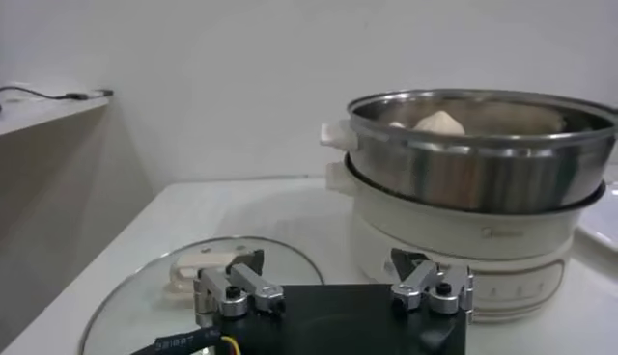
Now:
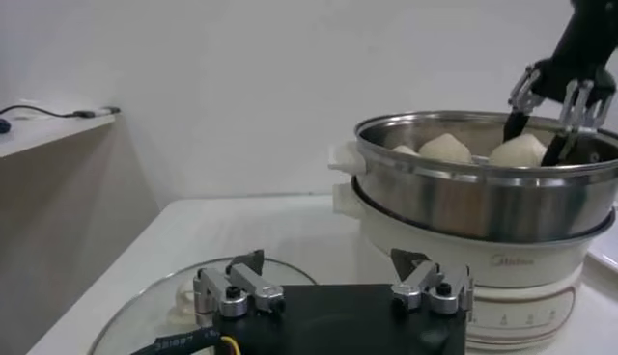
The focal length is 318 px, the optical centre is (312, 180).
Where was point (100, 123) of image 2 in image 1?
[93, 106]
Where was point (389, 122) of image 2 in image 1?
[383, 100]
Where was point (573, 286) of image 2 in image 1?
[562, 259]
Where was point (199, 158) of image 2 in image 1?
[194, 141]
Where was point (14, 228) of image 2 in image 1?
[9, 212]
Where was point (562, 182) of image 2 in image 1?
[553, 153]
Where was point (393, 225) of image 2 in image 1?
[386, 200]
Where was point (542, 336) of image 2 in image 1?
[530, 307]
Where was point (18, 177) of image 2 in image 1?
[12, 160]
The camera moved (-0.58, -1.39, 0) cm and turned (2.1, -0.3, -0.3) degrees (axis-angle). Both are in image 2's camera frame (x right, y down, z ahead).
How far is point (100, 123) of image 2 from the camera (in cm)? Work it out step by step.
In image 1: (93, 106)
Lens distortion: small
Corrected for the turn = (93, 106) rotated by (-2.1, 0.3, 0.3) degrees = (98, 117)
Parallax in y = 117 - 123 = -6 px, too small to triangulate
Depth ~ 63.9 cm
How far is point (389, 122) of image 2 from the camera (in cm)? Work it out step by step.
In image 1: (383, 100)
Lens distortion: small
Corrected for the turn = (383, 100) rotated by (-2.1, 0.3, 0.3) degrees = (385, 113)
Parallax in y = 113 - 122 = -9 px, too small to triangulate
Depth ~ 48.8 cm
